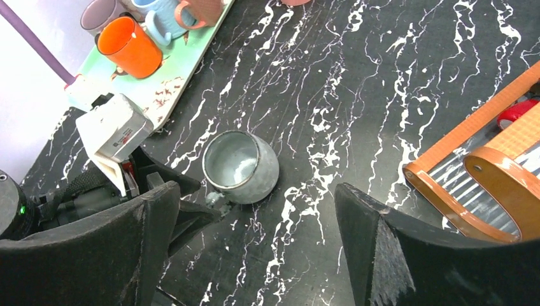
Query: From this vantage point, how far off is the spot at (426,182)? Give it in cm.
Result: 31.7 cm.
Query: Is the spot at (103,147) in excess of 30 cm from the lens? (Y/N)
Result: N.
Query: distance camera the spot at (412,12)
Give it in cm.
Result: 44.2 cm.
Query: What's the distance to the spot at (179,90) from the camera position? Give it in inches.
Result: 20.3 in.
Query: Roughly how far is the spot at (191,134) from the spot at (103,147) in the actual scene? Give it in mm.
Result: 296 mm.
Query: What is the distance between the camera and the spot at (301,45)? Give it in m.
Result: 0.487 m.
